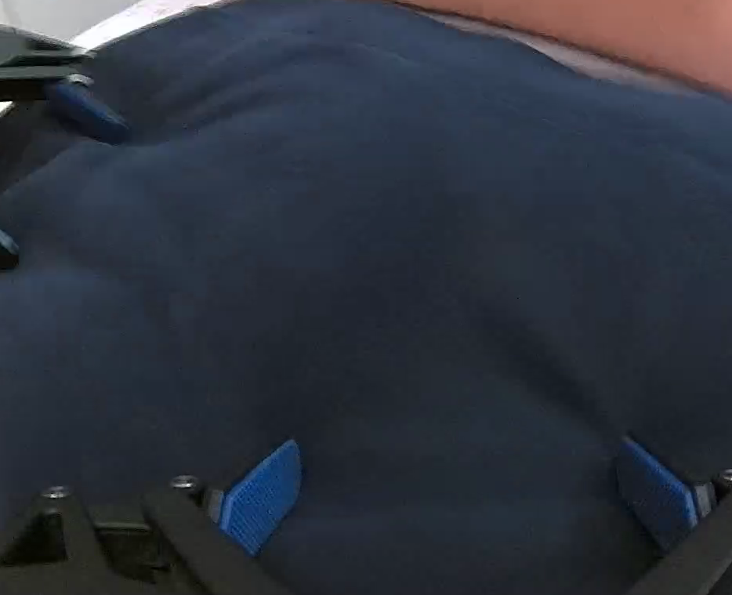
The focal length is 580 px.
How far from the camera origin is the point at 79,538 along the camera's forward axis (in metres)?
0.08

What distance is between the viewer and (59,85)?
1.002 ft

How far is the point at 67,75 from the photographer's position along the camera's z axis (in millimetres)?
310

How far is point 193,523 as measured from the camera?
0.08m

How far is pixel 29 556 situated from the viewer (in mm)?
75

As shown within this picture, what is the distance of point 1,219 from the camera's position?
263mm

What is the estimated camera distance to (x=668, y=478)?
0.10 m

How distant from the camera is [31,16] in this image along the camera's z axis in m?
0.94
